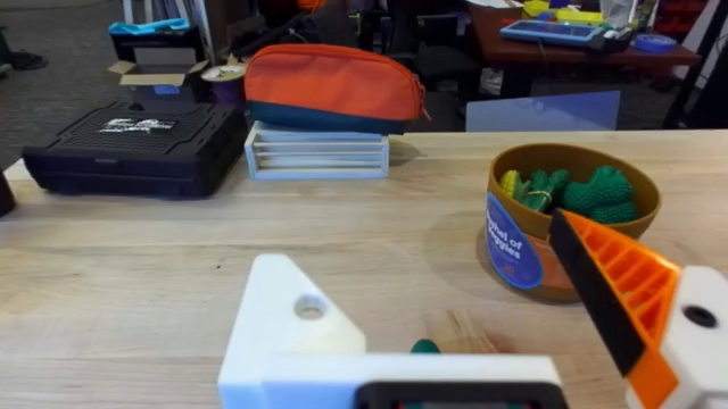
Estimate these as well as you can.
From where this photo was taken, how far away is the orange pouch at (329, 83) in m? -> Depth: 0.522 m.
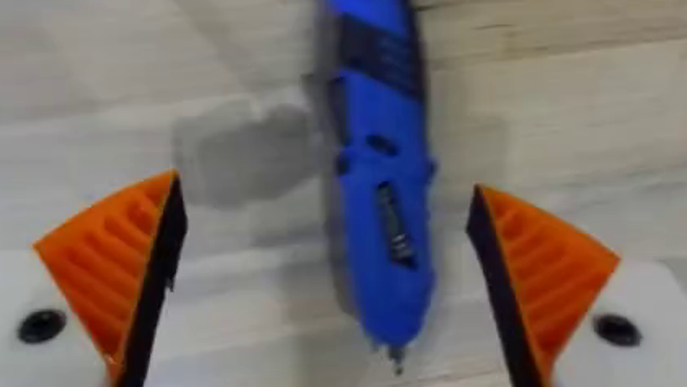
From where this photo was taken, how far away is point (170, 342) in m? -> Depth: 0.347 m.
